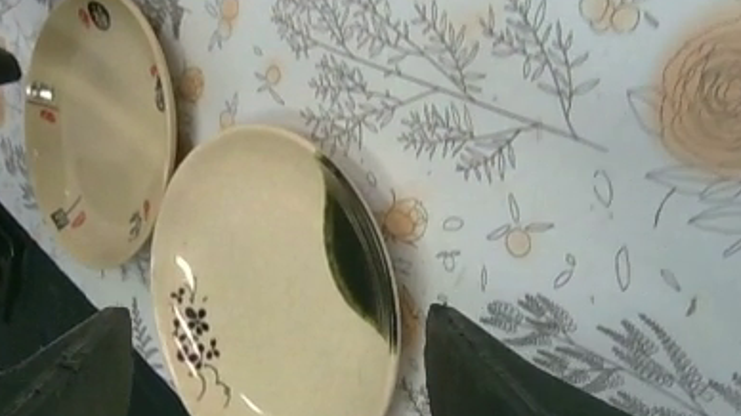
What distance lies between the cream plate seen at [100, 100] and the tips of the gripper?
305 mm
